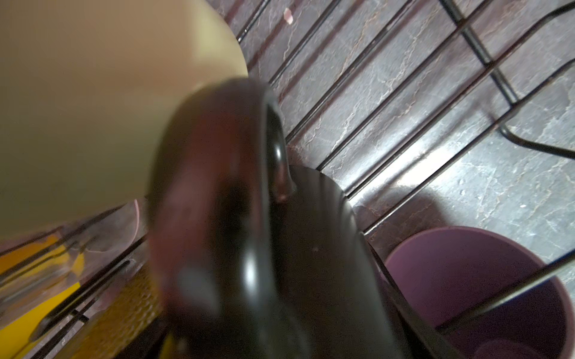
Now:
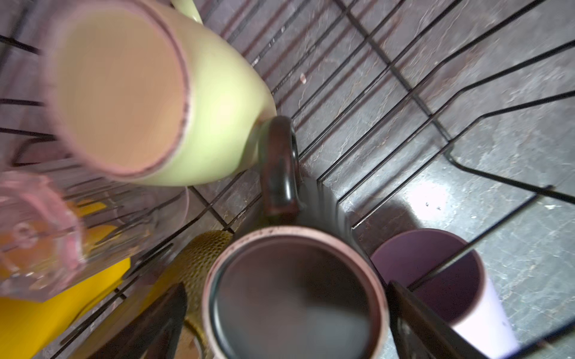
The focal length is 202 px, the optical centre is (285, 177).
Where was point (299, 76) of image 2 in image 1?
[281, 12]
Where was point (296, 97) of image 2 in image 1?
[280, 47]
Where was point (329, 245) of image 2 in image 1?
out of view
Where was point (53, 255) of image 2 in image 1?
out of view
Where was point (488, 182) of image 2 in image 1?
[550, 159]
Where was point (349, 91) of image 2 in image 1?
[358, 32]
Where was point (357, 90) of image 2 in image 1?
[370, 31]
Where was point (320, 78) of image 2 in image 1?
[314, 13]
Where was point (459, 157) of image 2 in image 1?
[514, 126]
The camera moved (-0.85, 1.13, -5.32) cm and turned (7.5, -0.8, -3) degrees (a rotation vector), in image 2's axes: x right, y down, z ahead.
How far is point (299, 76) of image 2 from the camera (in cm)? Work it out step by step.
In image 1: (281, 12)
Lens distortion: small, but non-square pixels can throw off triangulation
Depth by eye ~ 18.2 cm
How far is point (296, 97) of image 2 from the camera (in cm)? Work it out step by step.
In image 1: (280, 47)
Lens distortion: small, but non-square pixels can throw off triangulation
Depth by eye ~ 18.6 cm
